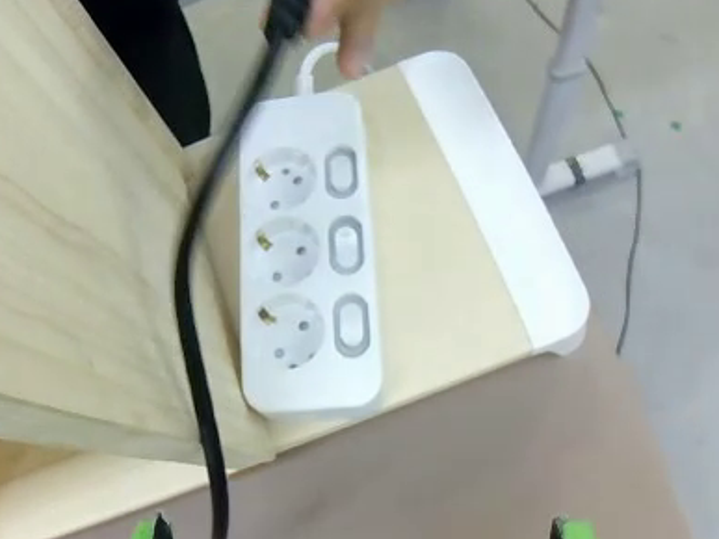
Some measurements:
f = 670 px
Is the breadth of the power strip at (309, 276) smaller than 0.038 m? No
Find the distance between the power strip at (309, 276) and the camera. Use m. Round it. Depth: 0.34 m.
